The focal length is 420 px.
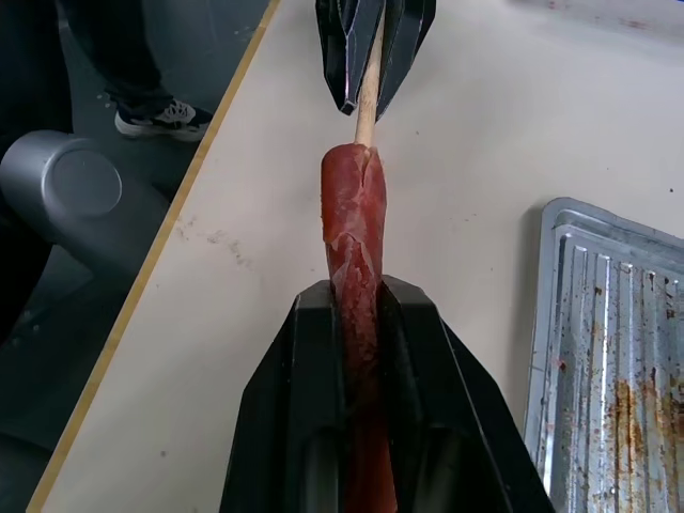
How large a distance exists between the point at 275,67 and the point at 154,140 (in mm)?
882

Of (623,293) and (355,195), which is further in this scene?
(623,293)

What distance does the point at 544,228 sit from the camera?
194mm

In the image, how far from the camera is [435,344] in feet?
0.222

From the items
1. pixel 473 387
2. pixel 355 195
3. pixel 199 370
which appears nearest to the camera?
pixel 473 387

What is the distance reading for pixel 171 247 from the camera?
18.9cm

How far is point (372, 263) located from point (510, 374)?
0.114 meters

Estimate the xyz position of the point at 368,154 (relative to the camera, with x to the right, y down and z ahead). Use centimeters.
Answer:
(0.8, -2.4, 9.9)

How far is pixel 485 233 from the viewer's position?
0.199 metres

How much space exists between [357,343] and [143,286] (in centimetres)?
13.2

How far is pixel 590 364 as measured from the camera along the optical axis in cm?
17.2

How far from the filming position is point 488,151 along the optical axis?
22.1 centimetres

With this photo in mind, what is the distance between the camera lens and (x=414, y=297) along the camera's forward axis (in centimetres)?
8.0

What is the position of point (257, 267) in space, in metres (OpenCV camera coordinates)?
(-0.035, 0.005, 0.187)

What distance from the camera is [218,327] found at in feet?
0.567

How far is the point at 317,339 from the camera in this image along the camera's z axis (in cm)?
6.9

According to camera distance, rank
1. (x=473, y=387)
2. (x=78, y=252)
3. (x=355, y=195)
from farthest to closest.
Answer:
(x=78, y=252), (x=355, y=195), (x=473, y=387)

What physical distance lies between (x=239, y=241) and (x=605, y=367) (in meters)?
0.165

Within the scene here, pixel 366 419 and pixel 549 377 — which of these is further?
pixel 549 377

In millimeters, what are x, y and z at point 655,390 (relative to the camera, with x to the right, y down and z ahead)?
(132, 56, 172)

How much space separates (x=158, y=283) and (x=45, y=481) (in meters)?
0.079

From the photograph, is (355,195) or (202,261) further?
(202,261)

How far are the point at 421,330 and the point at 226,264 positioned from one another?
132 mm
